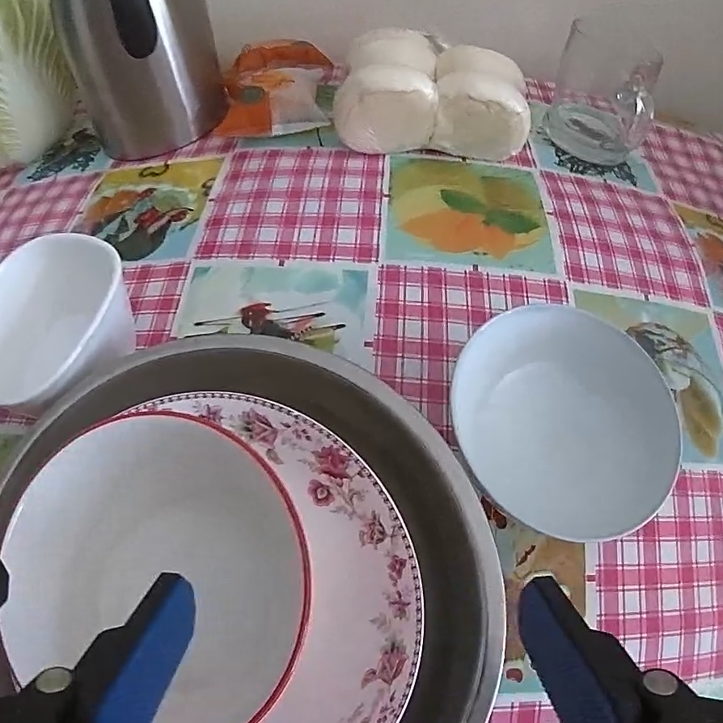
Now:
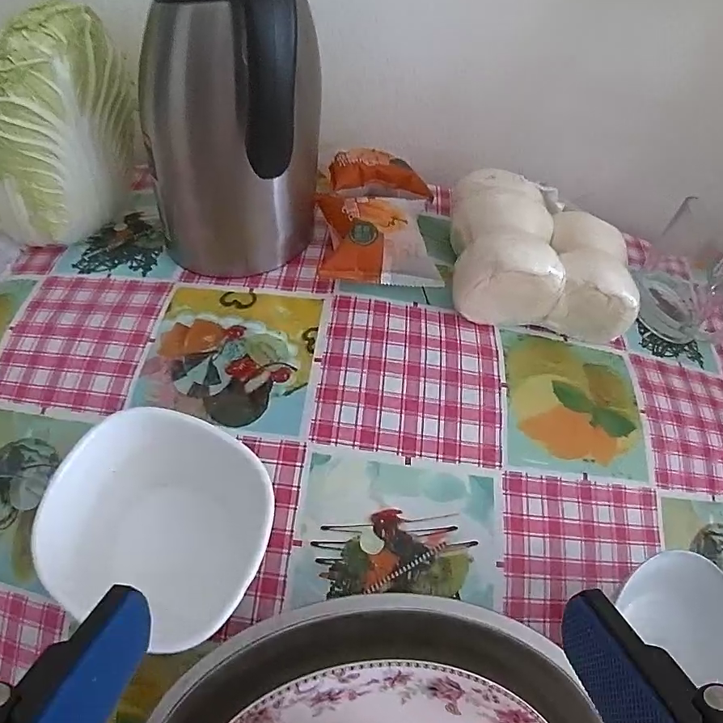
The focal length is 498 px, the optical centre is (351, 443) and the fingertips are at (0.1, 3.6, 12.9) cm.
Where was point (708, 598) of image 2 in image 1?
[618, 372]
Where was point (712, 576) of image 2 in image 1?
[622, 344]
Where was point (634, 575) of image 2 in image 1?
[490, 323]
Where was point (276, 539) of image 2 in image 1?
[155, 338]
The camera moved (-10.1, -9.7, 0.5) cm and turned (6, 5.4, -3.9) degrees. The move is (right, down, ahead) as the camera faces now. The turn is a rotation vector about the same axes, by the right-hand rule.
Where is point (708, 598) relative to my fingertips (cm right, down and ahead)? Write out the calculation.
Same point in image 1: (618, 372)
Lens distortion: too large to triangulate
Estimated depth ≈ 23.0 cm
Right of the camera ≈ 21.2 cm
Down from the camera ≈ 9.2 cm
Offset = (right, down, depth) - fingertips = (21.2, 9.2, 23.0) - (0.1, 3.6, 12.9) = (21.1, 5.6, 10.1) cm
Between the fingers? no
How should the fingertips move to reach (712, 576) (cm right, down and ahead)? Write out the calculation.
Same point in image 1: (622, 344)
Lens distortion: too large to triangulate
Estimated depth ≈ 22.8 cm
Right of the camera ≈ 21.2 cm
Down from the camera ≈ 7.8 cm
Offset = (right, down, depth) - fingertips = (21.2, 7.8, 22.8) - (0.1, 3.6, 12.9) = (21.1, 4.2, 9.9) cm
Between the fingers? no
